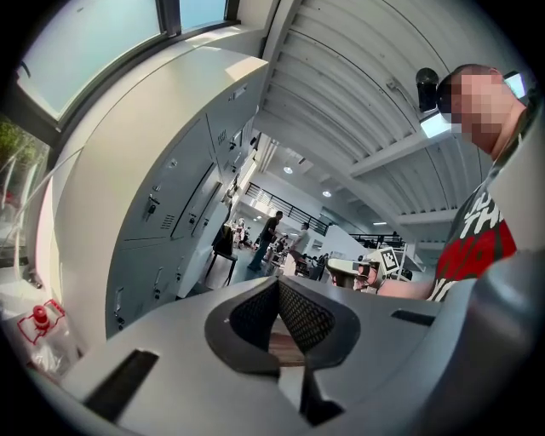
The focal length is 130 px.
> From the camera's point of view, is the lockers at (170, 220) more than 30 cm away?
yes
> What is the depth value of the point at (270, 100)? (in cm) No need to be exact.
154 cm
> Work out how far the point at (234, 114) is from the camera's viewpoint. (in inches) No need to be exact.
20 in
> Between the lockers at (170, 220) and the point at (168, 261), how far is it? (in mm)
283 mm
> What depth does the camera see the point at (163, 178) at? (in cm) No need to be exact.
31 cm
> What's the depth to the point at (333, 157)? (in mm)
1914 mm
